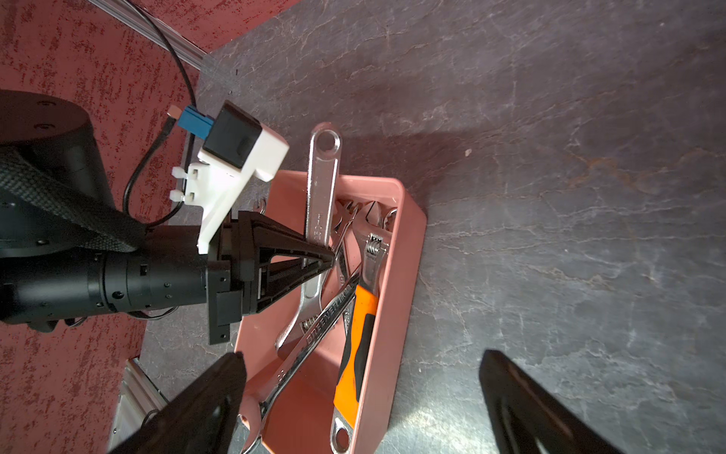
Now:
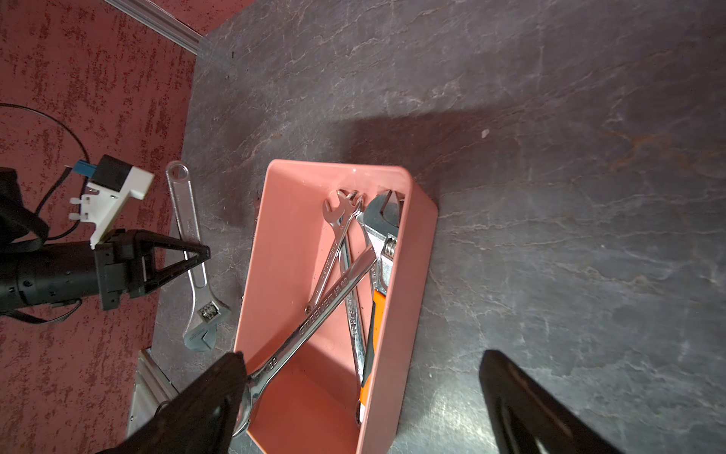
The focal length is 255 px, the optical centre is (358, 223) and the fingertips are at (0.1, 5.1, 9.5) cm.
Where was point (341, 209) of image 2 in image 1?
[338, 217]
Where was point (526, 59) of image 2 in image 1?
[502, 91]
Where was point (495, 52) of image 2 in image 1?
[476, 83]
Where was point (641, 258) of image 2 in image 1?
[597, 260]
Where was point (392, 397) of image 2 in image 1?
[384, 392]
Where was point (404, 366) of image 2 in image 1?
[396, 362]
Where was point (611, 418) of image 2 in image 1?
[576, 400]
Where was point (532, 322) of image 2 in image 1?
[509, 317]
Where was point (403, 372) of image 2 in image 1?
[395, 368]
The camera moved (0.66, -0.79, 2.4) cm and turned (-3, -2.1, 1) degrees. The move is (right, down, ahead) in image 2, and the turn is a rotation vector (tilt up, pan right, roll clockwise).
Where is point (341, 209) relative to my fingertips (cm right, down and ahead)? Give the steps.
Match in image 1: (338, 217)
Lens distortion: small
With the camera's turn undone = (338, 217) rotated by (3, 2.1, -1) degrees = (347, 204)
Parallax in x = 347 - 341 = 6 px, too small to triangulate
Depth by eye ≈ 29.7 cm
Right of the camera = (x - centre x) * depth / focal length = (341 - 358) * 29.7 / 255 = -2.0 cm
Down from the camera = (y - centre y) * depth / focal length = (209 - 223) * 29.7 / 255 = -1.6 cm
Offset = (right, down, depth) - fingertips = (-2.0, -1.6, 29.7) - (0.1, 5.1, 9.5) = (-2.1, -6.7, 20.2) cm
Would the fingertips close on that exact spot? no
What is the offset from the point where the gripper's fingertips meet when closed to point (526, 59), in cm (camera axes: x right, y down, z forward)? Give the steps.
Match in image 1: (502, 91)
Lens distortion: small
With the camera's turn undone = (502, 91) rotated by (3, 2.1, -1) degrees = (517, 68)
Parallax in x = 517 - 526 = -9 px, too small to triangulate
Depth by eye ≈ 21.0 cm
Right of the camera ≈ 13.9 cm
Down from the camera ≈ -12.5 cm
Offset = (right, down, depth) - fingertips = (13.9, -12.5, 21.0) - (0.1, 5.1, 9.5) = (13.8, -17.6, 11.5) cm
Would the fingertips close on that exact spot? no
